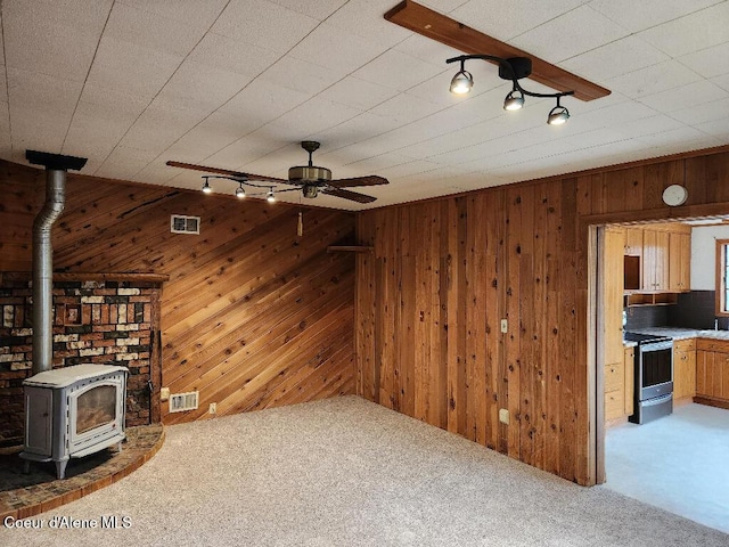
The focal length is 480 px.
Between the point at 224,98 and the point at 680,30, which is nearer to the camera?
the point at 680,30

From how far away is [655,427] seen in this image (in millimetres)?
5285

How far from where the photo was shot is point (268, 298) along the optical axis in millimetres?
5742

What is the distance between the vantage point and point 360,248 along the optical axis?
241 inches

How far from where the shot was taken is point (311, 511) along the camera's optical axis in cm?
331

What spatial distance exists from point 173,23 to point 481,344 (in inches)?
153

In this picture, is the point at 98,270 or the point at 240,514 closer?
the point at 240,514

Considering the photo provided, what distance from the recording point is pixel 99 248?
4.68m

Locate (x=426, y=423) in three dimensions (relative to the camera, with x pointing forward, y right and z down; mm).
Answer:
(5348, 691, 1667)

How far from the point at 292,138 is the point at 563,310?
258cm

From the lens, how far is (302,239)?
6012mm

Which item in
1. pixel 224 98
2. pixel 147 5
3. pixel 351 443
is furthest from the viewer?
pixel 351 443

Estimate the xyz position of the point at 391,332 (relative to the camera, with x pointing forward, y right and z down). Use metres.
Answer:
(5.91, 0.33, 0.72)

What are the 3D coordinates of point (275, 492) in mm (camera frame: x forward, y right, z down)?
(3576, -665, 1631)

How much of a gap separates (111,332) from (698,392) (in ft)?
22.9

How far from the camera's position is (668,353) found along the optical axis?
18.8ft

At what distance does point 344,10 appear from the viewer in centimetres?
157

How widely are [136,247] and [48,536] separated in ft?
8.89

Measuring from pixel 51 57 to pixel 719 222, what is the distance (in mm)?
7512

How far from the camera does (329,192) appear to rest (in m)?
3.29

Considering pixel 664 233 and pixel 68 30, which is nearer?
pixel 68 30

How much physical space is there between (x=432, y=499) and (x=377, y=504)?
0.41m

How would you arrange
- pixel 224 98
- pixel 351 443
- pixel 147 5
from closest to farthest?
pixel 147 5 < pixel 224 98 < pixel 351 443
